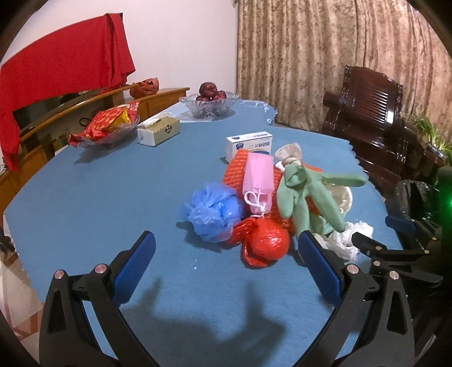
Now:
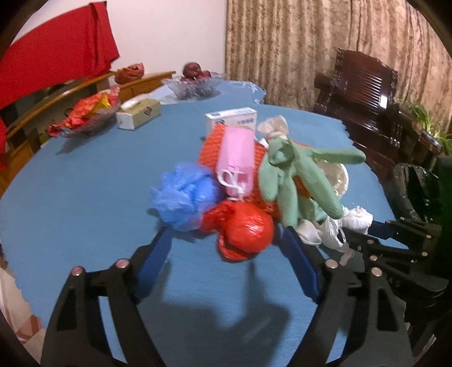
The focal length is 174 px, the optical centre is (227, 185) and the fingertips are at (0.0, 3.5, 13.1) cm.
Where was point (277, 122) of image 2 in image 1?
[292, 149]
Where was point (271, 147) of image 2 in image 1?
[287, 171]
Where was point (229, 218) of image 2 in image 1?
[252, 231]
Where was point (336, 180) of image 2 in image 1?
[341, 200]
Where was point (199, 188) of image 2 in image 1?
[227, 206]
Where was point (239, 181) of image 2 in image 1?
[261, 200]
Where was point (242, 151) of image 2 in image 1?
[264, 175]
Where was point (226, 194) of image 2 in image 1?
[249, 211]
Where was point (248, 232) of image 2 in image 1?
[269, 243]
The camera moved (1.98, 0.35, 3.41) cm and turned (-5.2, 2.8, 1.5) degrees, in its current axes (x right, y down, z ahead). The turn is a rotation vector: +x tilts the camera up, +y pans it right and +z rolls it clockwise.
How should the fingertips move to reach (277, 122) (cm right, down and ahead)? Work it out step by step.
Same point in image 1: (292, 149)
Lens distortion: small
Without the rotation = (292, 149) rotated by (5.2, -2.8, -1.5) degrees = (283, 131)
Disparity in y = 131 - 122 = 9 px, too small to triangulate
Depth ≈ 22.5 cm
Right of the camera ≈ 6.9 cm
Down from the camera ≈ -8.7 cm
From the fingertips = (right, down, depth) - fingertips = (6.9, -8.7, 22.5) - (0.0, 3.5, 13.1) = (6.9, -12.2, 9.4) cm
Is that point where the fingertips would close? no
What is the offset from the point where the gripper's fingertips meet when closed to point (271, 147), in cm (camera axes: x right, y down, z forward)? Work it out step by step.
Same point in image 1: (287, 171)
Lens distortion: small
Without the rotation = (287, 171) rotated by (5.2, -2.8, -1.5) degrees = (278, 154)
Disparity in x = 278 - 271 = 7 px, too small to triangulate
Depth ≈ 21.0 cm
Right of the camera = (x - centre x) · depth / focal length = (271 - 227) · 21.0 / 174 = 5.3 cm
Down from the camera = (y - centre y) · depth / focal length = (147 - 185) · 21.0 / 174 = -4.6 cm
From the fingertips = (right, down, depth) - fingertips = (5.3, -4.6, 21.0) - (0.0, 3.5, 13.1) = (5.3, -8.1, 7.9) cm
Is that point where the fingertips would close? no
